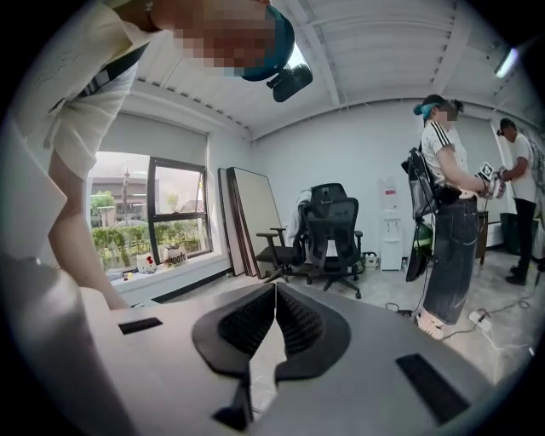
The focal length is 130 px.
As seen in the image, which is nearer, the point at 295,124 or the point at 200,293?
the point at 200,293

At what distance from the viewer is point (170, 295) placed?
1.44 metres

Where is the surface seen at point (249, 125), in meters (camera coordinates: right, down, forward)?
(-0.609, -2.246, 2.750)

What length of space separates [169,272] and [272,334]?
1661mm

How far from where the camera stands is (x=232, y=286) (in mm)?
1967

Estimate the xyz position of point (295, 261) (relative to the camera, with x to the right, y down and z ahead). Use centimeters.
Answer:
(29.3, 60.1, 163.5)

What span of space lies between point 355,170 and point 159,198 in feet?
11.26

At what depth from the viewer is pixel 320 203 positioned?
4.214 ft

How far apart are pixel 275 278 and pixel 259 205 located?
144.1cm

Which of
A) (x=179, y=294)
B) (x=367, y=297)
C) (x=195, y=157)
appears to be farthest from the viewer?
(x=195, y=157)

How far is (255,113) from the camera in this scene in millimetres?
2358

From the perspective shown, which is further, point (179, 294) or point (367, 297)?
point (179, 294)

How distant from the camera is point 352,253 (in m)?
1.22

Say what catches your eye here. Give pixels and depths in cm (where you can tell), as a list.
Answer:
- person (445, 207)
- black office chair (333, 226): 128.0 cm
- window (144, 213)

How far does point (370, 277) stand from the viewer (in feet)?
4.68

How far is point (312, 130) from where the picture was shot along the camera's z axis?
7.877 feet

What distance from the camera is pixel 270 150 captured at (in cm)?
295.9

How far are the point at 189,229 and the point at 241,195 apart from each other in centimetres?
114.2
